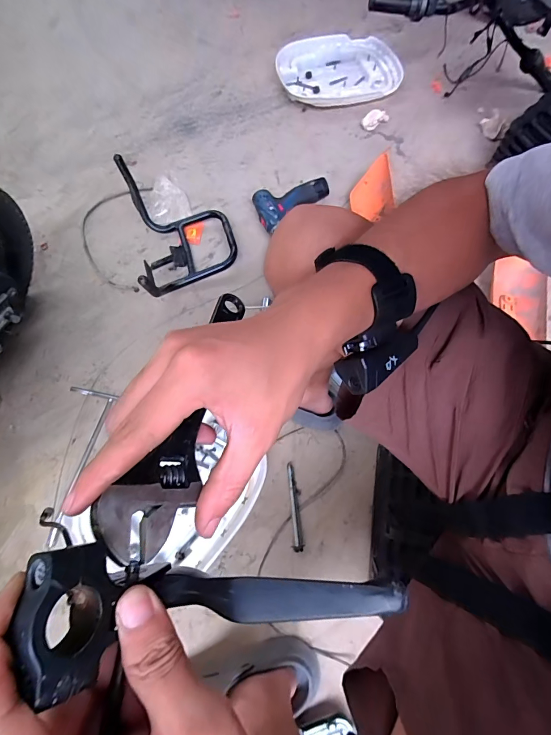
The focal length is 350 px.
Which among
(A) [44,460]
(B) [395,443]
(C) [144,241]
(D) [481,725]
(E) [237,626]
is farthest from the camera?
(C) [144,241]

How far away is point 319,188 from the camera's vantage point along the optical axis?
0.86 meters

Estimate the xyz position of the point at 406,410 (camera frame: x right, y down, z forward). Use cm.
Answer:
(13.1, 4.3, 35.4)

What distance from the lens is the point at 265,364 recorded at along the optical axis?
0.610ft

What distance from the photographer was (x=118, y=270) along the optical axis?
2.710 ft

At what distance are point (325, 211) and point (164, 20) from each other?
131.0 centimetres

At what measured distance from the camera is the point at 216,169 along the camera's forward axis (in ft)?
3.04

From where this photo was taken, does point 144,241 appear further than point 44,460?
Yes

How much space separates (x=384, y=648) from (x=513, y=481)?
0.21 m

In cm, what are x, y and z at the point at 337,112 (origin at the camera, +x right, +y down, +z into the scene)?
(17.6, -71.9, 100.1)

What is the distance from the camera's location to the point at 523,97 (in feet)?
3.48

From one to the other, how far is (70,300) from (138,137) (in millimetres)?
514

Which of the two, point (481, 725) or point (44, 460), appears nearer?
point (481, 725)

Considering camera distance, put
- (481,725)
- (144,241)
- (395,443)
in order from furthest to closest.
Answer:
(144,241) → (395,443) → (481,725)

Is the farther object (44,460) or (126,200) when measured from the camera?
(126,200)

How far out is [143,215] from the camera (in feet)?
2.68

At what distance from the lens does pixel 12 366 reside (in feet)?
2.44

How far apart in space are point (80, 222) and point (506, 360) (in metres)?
0.94

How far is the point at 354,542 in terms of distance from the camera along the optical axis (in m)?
0.65

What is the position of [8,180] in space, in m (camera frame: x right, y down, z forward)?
(-0.695, -0.487, 0.923)

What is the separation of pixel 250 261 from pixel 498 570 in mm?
720

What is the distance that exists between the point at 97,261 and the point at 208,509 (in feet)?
2.67

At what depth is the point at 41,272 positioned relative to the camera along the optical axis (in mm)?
823
